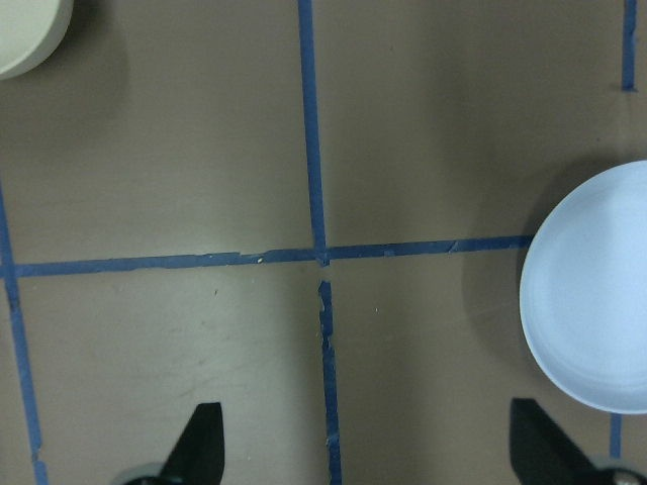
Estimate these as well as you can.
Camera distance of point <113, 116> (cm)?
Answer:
I'd say 35.2 cm.
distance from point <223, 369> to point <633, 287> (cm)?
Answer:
About 34.2 cm.
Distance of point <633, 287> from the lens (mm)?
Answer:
Somewhere near 383 mm.
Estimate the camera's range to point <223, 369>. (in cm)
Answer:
The depth is 38.1 cm.
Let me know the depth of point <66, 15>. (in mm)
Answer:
It's about 307 mm away.
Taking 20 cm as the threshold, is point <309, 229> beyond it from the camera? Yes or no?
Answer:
yes
